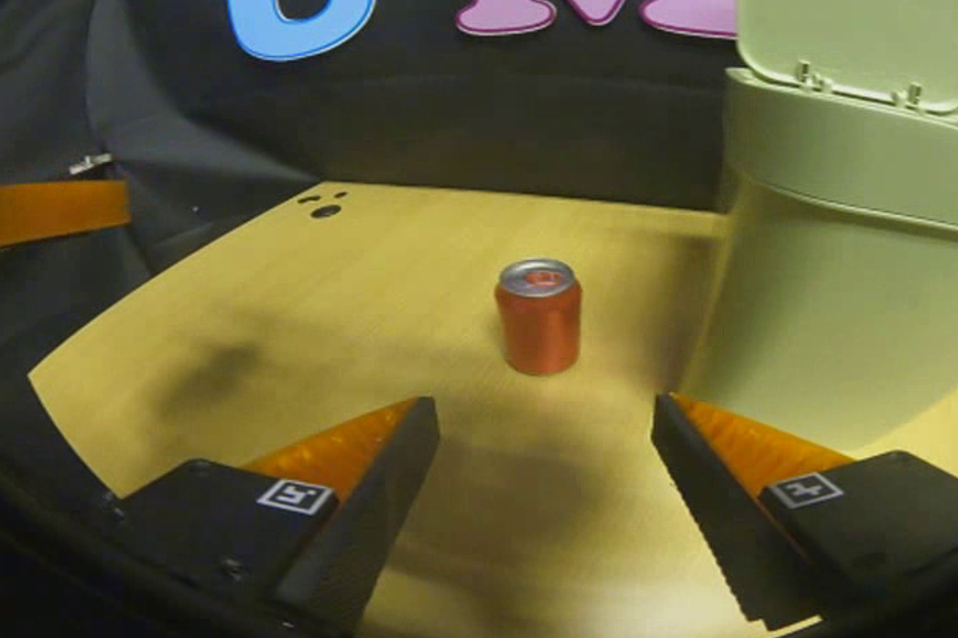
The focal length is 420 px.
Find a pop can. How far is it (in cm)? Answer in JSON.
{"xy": [538, 317], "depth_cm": 28.8}
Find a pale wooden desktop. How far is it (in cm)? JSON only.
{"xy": [320, 294], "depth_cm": 44.5}
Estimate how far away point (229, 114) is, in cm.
50.2
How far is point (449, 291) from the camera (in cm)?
45.0
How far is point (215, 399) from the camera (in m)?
0.293
